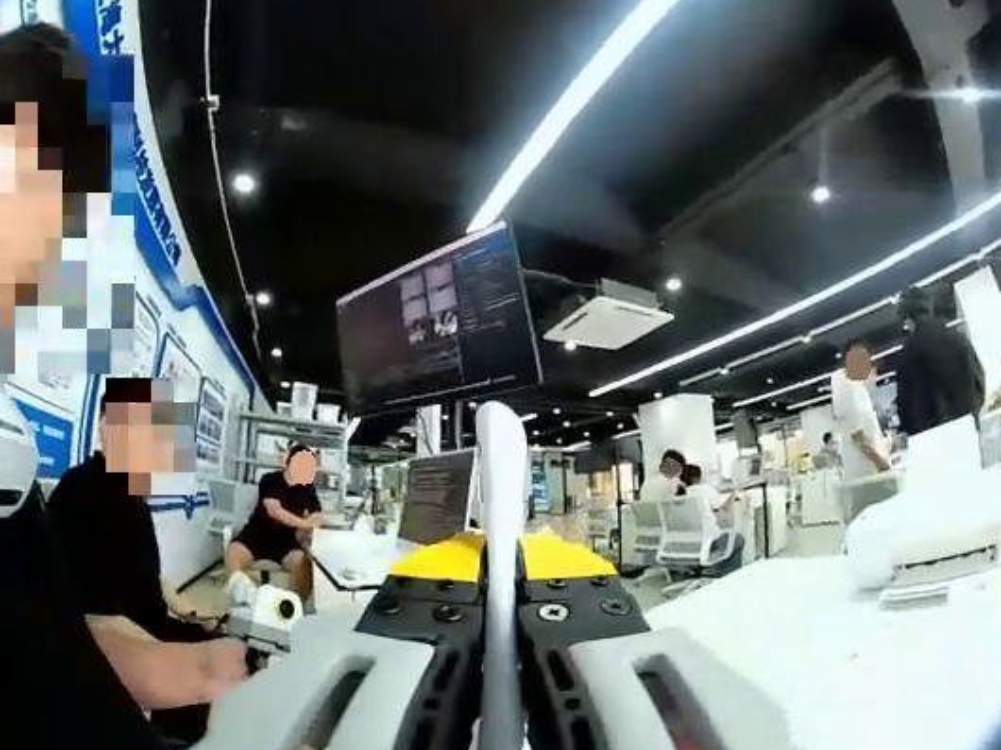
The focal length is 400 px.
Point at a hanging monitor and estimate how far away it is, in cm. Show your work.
Location: (437, 318)
Endpoints: (423, 259), (446, 397)
Apparent span = √((446 - 423)² + (397 - 259)²) = 140 px
True span ≈ 33.6 cm
Distance from the camera = focal length × true span / apparent span = 400 × 33.6 / 140 = 96.0 cm
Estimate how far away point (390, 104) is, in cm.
189.6
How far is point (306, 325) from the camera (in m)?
4.171
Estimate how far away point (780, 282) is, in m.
3.351
